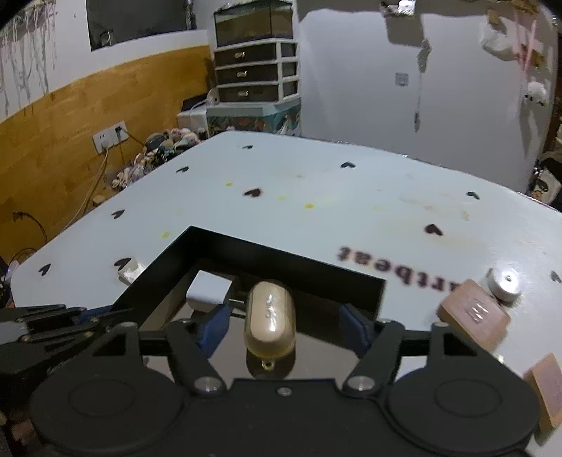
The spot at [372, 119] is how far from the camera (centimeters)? 98.9 cm.
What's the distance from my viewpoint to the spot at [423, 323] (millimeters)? 223 mm.
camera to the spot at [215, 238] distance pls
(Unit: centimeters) 24.1 cm.
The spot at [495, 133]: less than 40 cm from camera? No.
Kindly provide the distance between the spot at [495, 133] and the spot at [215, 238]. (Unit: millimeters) 1095 mm.
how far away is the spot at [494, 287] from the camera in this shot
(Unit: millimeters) 230 mm.
